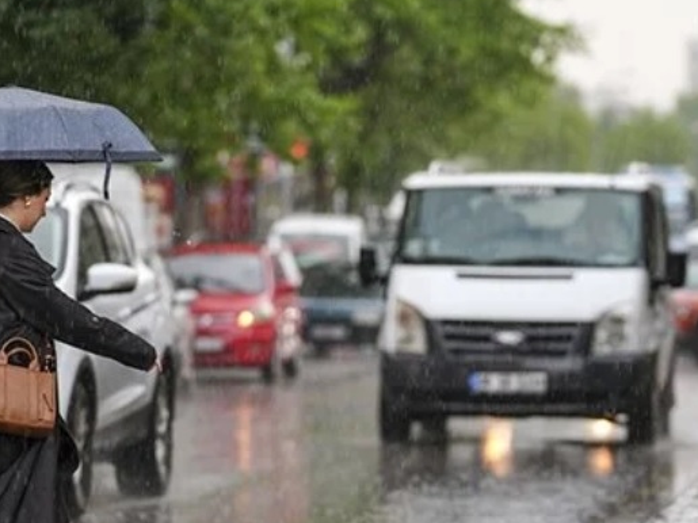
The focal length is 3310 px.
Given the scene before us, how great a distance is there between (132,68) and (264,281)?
5416mm

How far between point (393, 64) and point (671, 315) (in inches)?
1541

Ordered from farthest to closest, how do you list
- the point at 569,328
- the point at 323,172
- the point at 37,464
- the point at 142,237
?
the point at 323,172 → the point at 142,237 → the point at 569,328 → the point at 37,464

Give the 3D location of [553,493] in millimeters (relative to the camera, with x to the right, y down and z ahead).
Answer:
(1135, 1289, 18389)

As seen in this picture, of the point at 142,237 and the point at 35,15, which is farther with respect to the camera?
the point at 142,237

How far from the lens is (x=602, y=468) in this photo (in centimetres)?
2082

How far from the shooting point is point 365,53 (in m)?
63.1

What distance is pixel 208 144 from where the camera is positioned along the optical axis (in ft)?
146

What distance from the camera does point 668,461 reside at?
2147cm

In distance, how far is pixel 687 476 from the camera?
787 inches

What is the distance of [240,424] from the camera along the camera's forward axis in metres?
26.8

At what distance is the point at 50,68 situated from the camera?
29.4m

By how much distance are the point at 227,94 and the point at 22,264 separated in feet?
106

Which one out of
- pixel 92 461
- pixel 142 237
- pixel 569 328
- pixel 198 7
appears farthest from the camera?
pixel 142 237

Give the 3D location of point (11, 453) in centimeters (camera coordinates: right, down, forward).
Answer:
(-98, 56, 958)

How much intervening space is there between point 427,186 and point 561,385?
1.87 meters

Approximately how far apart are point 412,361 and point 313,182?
55.6 metres

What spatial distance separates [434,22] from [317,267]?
14.2 meters

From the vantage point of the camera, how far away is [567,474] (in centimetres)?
2013

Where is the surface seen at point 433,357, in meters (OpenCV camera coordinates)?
(0.56, 0.64, 22.13)

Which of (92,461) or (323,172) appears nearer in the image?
(92,461)

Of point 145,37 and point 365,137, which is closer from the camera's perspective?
point 145,37

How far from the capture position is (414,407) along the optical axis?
2231 centimetres
